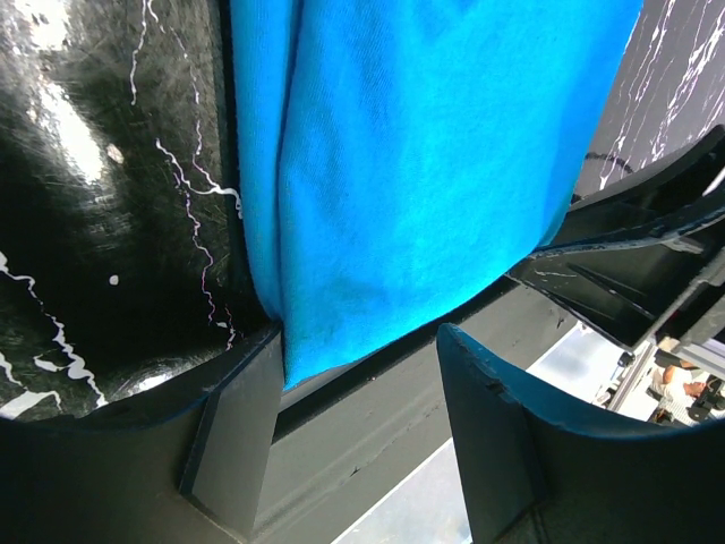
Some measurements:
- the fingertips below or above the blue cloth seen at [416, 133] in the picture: below
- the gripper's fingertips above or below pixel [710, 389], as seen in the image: above
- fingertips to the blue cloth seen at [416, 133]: 6.7 cm
